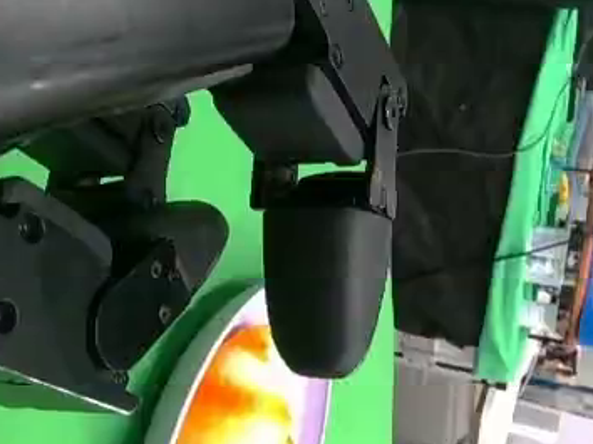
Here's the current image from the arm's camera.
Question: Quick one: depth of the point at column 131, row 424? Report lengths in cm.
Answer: About 27.9 cm.

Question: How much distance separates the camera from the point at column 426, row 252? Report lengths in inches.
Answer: About 43.1 in from the camera.

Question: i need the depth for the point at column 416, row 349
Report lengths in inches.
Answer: Roughly 48.9 in from the viewpoint.

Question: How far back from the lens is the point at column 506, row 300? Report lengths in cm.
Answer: Depth: 108.8 cm.

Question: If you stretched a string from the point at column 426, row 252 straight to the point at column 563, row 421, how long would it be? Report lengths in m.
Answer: Approximately 5.899 m.

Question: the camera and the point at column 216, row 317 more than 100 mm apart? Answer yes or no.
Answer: yes

